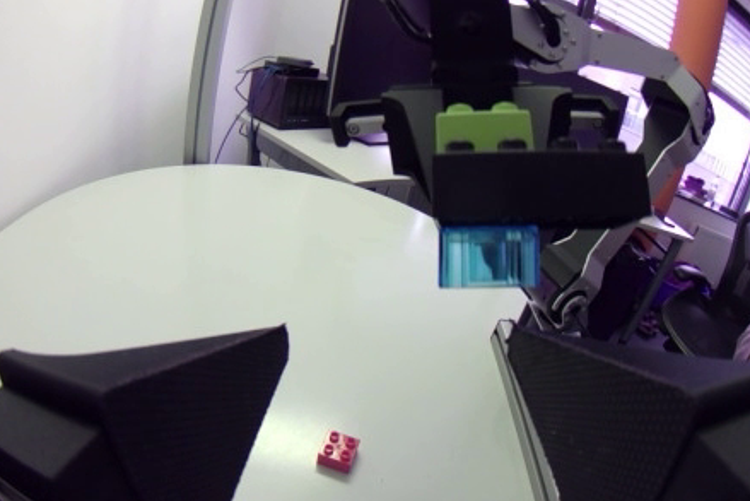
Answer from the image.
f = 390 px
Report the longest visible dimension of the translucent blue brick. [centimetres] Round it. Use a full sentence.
Taking its longest dimension, the translucent blue brick measures about 3 cm.

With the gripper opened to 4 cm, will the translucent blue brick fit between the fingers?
yes

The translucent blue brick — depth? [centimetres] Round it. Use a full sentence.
The range from the camera to the translucent blue brick is 11 cm.

